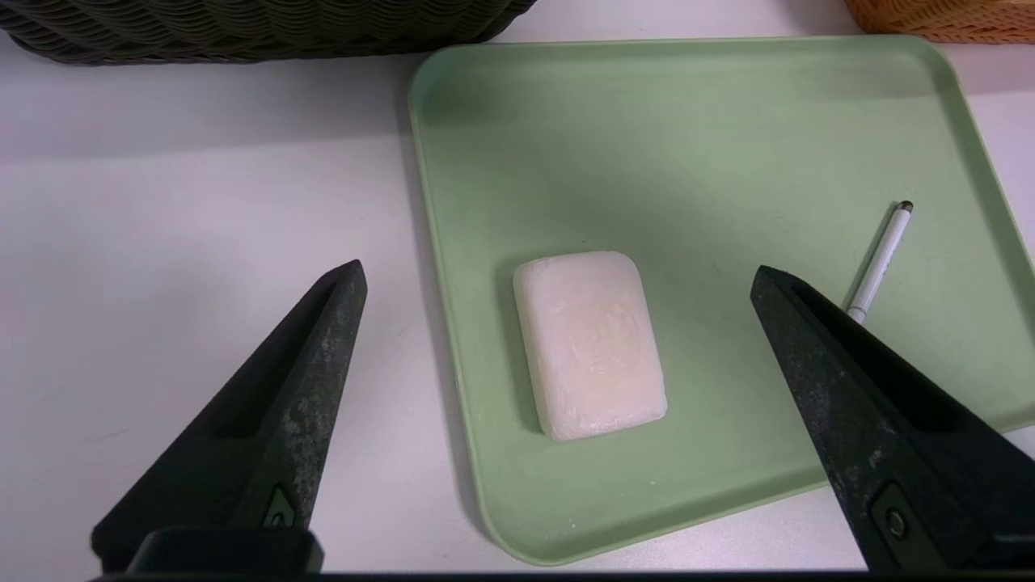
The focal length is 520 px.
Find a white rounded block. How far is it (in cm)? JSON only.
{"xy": [590, 343], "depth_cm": 24.3}
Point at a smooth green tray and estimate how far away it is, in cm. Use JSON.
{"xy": [728, 130], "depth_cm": 32.4}
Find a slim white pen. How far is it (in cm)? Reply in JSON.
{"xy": [880, 263], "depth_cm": 31.4}
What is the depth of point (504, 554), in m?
0.241
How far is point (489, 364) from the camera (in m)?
0.258
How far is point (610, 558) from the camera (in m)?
0.250
